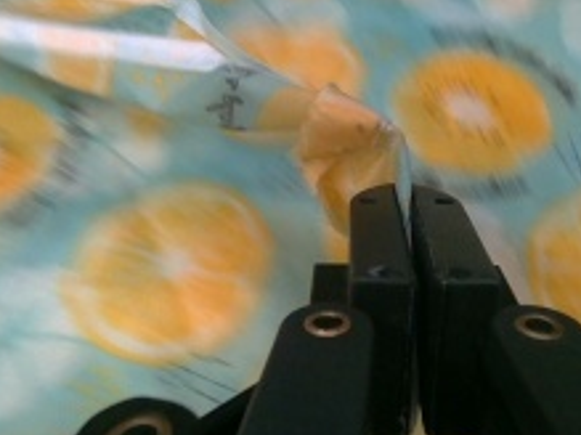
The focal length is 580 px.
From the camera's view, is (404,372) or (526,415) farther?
(404,372)

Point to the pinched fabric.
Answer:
[351, 141]

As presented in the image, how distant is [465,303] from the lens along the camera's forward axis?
0.074m

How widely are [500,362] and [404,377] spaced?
0.017 m

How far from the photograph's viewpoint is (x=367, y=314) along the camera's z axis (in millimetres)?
77

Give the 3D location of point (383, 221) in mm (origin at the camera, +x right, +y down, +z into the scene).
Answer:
(15, 1, 94)

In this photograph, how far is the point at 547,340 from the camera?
6.6cm

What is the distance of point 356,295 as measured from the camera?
0.076 metres

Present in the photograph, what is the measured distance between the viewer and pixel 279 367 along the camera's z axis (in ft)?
0.210

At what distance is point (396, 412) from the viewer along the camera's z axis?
80 millimetres

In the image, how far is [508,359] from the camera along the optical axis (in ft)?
0.209

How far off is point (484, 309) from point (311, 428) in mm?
31

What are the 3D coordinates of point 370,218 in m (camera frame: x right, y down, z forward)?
(0.013, 0.000, 0.095)

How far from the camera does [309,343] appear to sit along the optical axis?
2.66 inches

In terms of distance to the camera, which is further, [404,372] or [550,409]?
[404,372]
